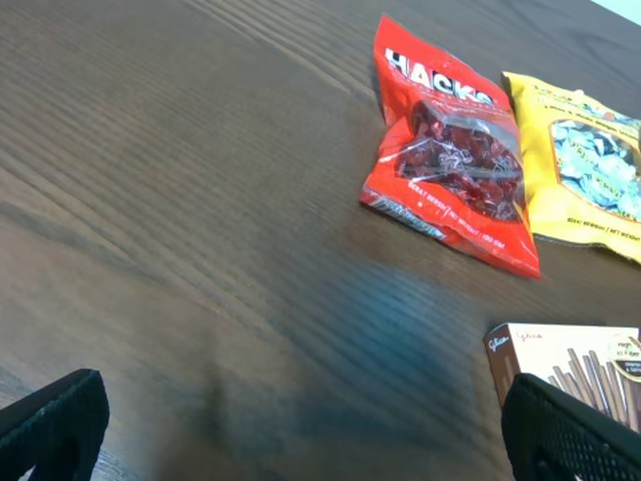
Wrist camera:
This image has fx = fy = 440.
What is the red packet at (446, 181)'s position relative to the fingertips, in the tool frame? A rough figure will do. 8 cm right, 0 cm up, 15 cm forward
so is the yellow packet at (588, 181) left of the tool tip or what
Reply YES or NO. NO
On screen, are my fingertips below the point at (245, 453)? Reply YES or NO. NO
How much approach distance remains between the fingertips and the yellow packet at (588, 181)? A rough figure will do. About 19 cm
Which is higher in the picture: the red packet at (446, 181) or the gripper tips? The red packet at (446, 181)
